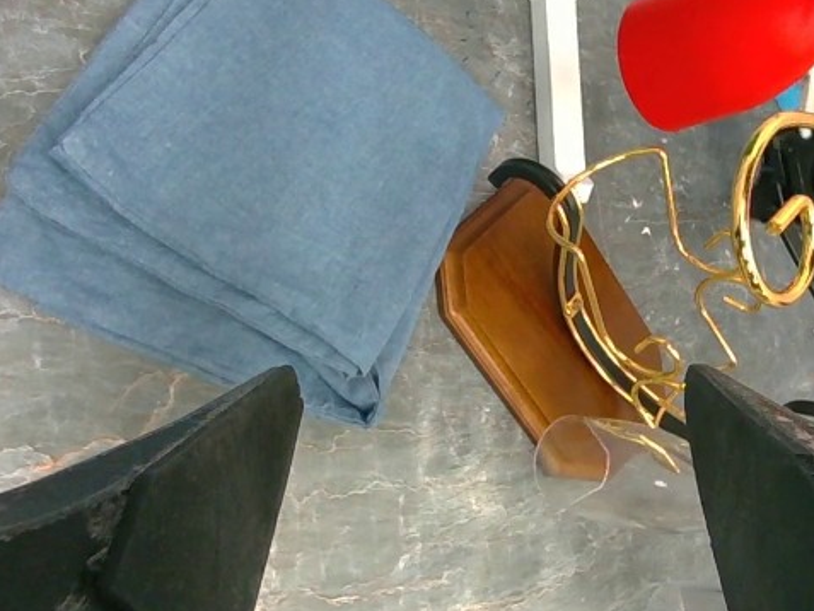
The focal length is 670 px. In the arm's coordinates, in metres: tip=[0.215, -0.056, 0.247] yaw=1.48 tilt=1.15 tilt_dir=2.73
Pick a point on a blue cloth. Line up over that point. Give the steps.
Blue cloth: pixel (236, 200)
Going straight down, the gripper lands at: (222, 391)
Offset right in the image: about -0.003 m
Offset up in the image: about 0.096 m
Image right, in the arm's axes = (cos(yaw), sin(yaw)) = (cos(1.48), sin(1.48)) = (0.091, 0.996)
Image up, in the arm's axes = (-sin(yaw), cos(yaw)) = (-0.996, 0.091)
Move = offset right * image right + offset up * image up = -0.003 * (0.091, 0.996) + 0.096 * (-0.996, 0.091) = (-0.096, 0.006) m
Goal = tip + move = (0.215, -0.056) + (-0.096, 0.006) = (0.119, -0.050) m
Distance to move = sqrt((-0.096)^2 + 0.006^2) = 0.096 m
Lined up before moving (within 0.02 m)? 0.096 >= 0.02, so no
